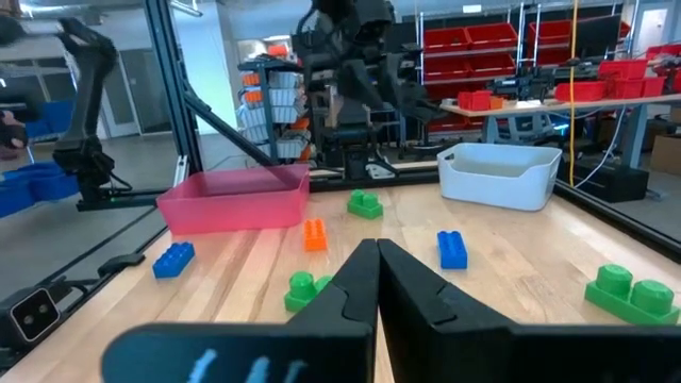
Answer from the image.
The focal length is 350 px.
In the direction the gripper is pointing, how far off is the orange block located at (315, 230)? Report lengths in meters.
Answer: 0.375 meters.
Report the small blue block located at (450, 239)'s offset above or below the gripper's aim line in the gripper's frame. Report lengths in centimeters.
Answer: 16.4 centimeters down.
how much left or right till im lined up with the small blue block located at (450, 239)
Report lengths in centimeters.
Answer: 13.3 centimeters to the right.
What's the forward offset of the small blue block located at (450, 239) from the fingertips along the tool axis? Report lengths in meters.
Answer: 0.311 meters.
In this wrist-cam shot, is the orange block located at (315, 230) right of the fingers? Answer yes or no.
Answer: No.
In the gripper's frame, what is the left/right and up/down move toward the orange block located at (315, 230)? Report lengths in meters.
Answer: 0.052 meters to the left / 0.182 meters down.
